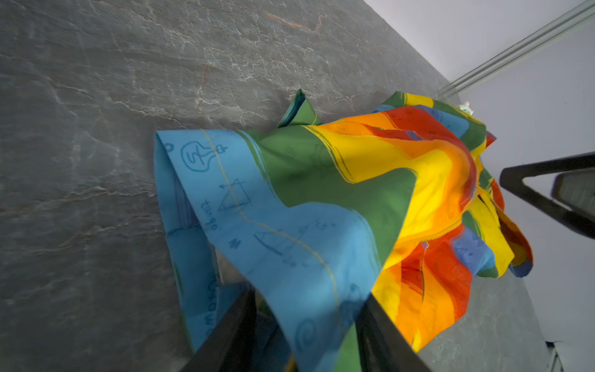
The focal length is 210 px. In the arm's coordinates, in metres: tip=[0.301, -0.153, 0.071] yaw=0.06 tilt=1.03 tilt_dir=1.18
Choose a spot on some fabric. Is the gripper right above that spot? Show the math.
Fabric: at (339, 182)
Going straight down, the gripper lands at: (299, 304)
Gap right in the picture ~ 0.032 m
Gap up in the picture ~ 0.063 m
Picture right, in the arm's axes = (cos(yaw), sin(yaw)) = (cos(0.06), sin(0.06)) = (0.998, 0.060)
Picture up, in the arm's axes = (-sin(yaw), cos(yaw)) = (-0.060, 0.998)
Move = gap right * picture right + gap up * picture up = 0.032 * (0.998, 0.060) + 0.063 * (-0.060, 0.998) = (0.028, 0.065) m
Goal = tip + move = (0.301, -0.153) + (0.028, 0.065) = (0.329, -0.088) m
Length of the move = sqrt(0.028**2 + 0.065**2) = 0.071 m
Lined up (within 0.02 m)? 0.071 >= 0.02, so no
